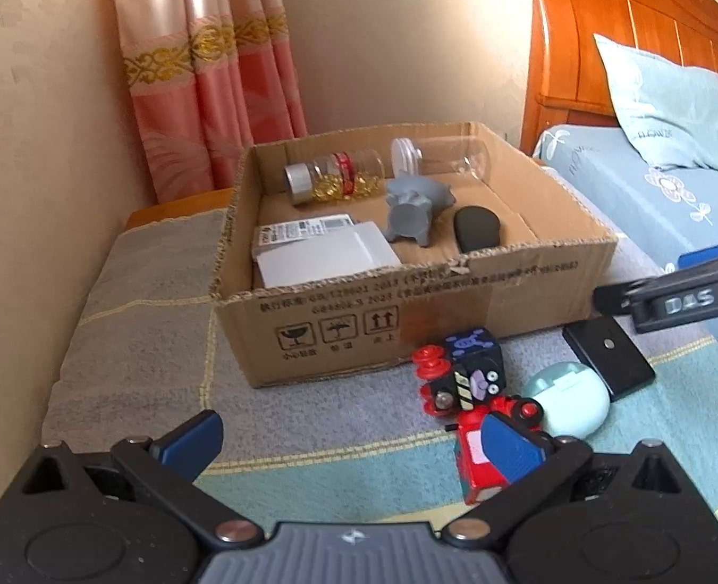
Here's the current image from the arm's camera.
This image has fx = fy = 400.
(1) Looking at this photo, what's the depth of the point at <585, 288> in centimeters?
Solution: 23.6cm
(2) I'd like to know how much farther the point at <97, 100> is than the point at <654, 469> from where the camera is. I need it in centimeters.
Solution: 29.6cm
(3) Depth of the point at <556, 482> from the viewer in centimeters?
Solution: 7.0cm
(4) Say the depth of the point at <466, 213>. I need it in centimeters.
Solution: 32.1cm
